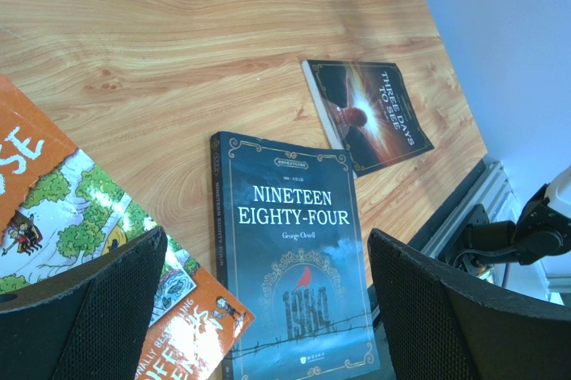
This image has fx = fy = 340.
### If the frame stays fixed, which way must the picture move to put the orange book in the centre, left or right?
right

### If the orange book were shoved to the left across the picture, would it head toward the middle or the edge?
the edge

